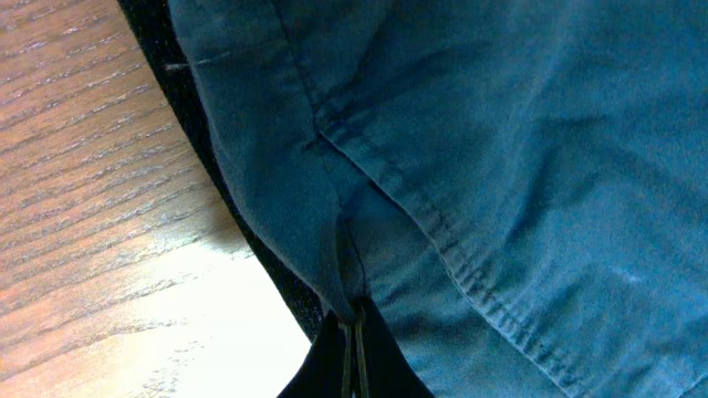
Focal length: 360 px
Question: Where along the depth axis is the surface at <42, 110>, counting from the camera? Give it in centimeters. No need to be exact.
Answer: 10 cm.

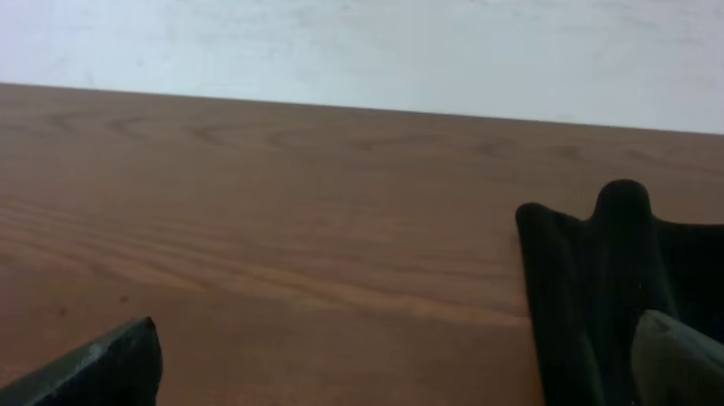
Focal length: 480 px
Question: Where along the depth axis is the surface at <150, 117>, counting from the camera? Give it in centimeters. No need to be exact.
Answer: 62 cm.

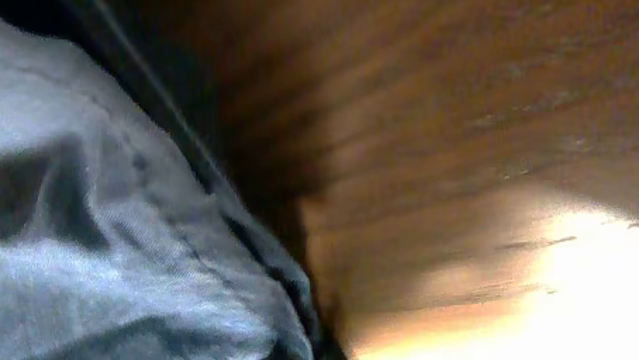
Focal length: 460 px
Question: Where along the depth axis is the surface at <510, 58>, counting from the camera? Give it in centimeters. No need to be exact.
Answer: 5 cm.

